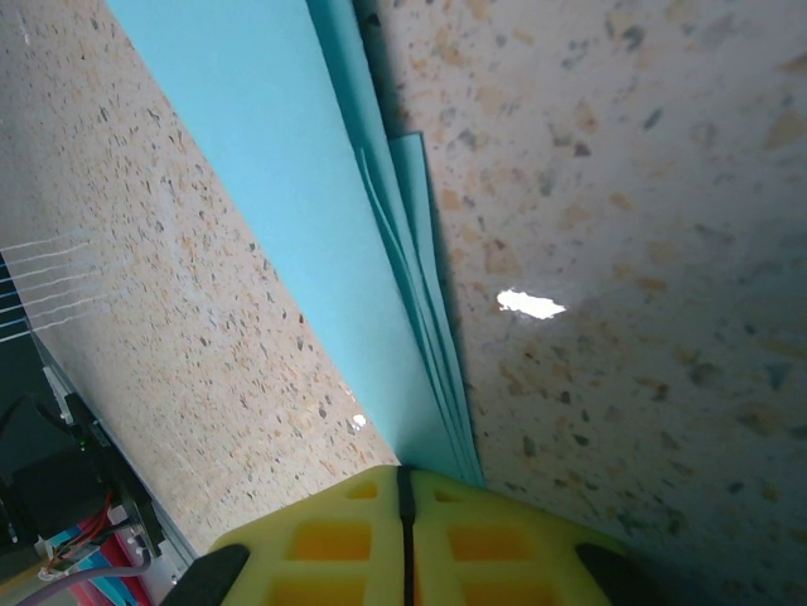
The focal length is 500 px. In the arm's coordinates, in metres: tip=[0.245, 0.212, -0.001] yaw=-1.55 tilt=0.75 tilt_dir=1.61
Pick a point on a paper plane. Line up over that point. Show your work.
Paper plane: at (254, 140)
Going straight down, the gripper lands at: (416, 488)
Offset right in the picture ≈ -0.029 m
Offset up in the picture ≈ 0.062 m
Picture right, in the arm's axes = (cos(yaw), sin(yaw)) = (cos(-1.55), sin(-1.55)) = (0.021, -1.000)
Picture up, in the arm's axes = (-sin(yaw), cos(yaw)) = (1.000, 0.021)
Move = offset right · picture right + offset up · picture up = -0.029 · (0.021, -1.000) + 0.062 · (1.000, 0.021) = (0.061, 0.030) m
New position = tip + move = (0.245, 0.212) + (0.061, 0.030) = (0.306, 0.242) m
Distance to move = √(0.061² + 0.030²) = 0.068 m
Lined up to begin with (within 0.02 m)? 0.068 ≥ 0.02, so no
